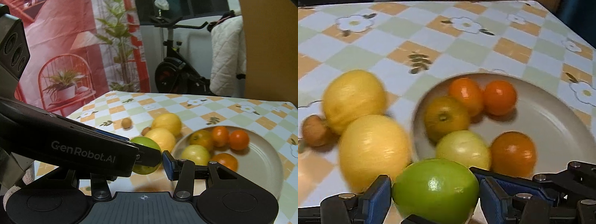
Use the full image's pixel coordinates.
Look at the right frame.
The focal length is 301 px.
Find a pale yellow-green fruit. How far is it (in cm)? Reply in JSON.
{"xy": [463, 150], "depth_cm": 22.8}
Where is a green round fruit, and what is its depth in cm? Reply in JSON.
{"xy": [436, 192], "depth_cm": 13.8}
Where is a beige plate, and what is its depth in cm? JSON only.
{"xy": [553, 117], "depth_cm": 32.3}
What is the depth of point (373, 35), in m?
0.408
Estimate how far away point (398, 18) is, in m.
0.457
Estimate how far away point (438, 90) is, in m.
0.304
